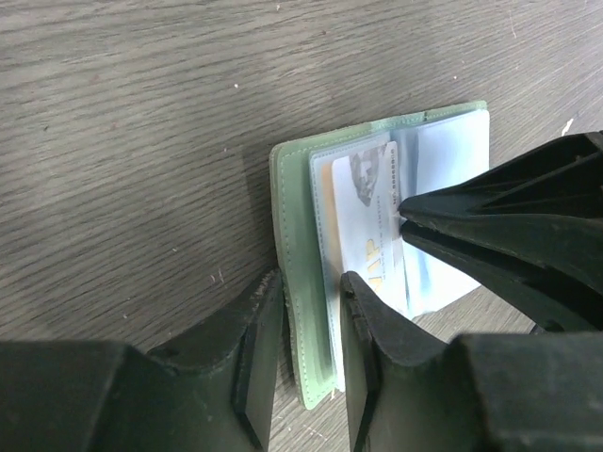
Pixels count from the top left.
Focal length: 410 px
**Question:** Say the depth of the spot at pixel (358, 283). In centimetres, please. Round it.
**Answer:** Somewhere near 12 centimetres.

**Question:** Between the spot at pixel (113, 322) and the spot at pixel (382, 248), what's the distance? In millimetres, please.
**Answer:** 113 millimetres

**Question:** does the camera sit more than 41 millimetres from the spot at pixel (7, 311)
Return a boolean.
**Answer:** True

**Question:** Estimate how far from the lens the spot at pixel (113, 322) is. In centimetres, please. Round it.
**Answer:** 12 centimetres.

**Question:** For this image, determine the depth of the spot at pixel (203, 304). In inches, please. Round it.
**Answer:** I'd estimate 5 inches.

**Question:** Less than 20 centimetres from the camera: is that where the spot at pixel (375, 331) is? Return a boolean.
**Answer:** True

